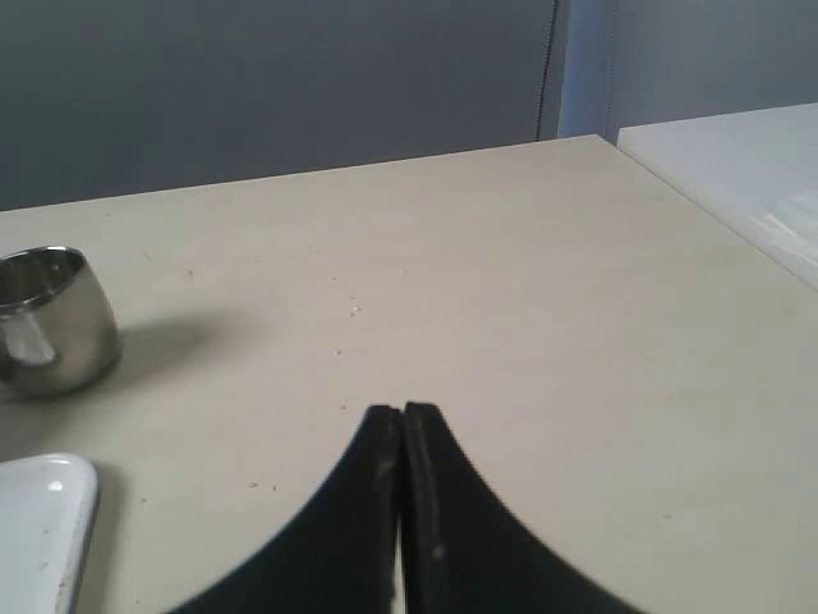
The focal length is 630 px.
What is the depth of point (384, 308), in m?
0.441
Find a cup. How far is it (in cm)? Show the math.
Position in the image: (58, 325)
Edge pixels: (60, 247), (60, 393)
Size in pixels = 393 − 247 = 146 px
Actual size ≈ 9.1 cm
Depth = focal length × actual size / size in pixels = 630 × 9.1 / 146 = 39.3 cm
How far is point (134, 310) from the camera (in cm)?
45.7
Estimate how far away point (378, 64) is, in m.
0.872
